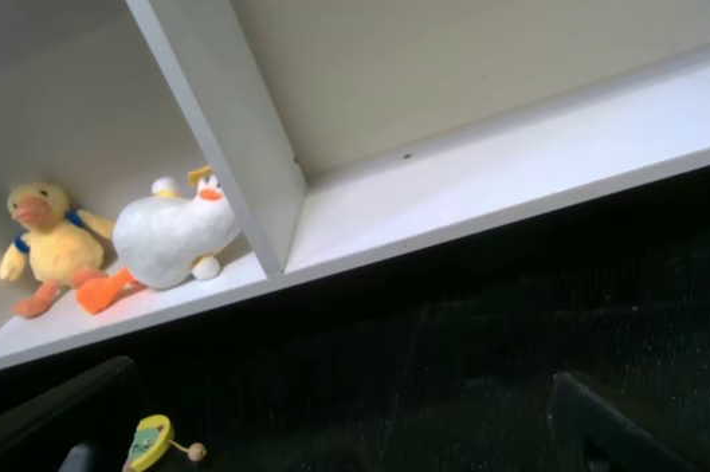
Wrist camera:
the yellow duck seen at (62, 250) less than 0.2 metres from the end effector fingertips -> Nope.
